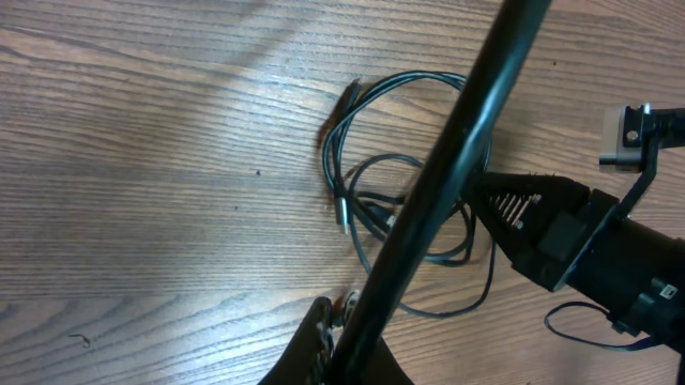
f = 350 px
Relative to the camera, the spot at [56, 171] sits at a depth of 20.9 centimeters.
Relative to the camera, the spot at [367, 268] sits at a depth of 30.1 centimeters.
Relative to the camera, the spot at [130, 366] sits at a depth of 24.7 centimeters.
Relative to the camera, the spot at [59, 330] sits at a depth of 22.6 centimeters.
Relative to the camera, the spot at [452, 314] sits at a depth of 34.9 centimeters.
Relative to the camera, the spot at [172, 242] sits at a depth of 24.1 centimeters.
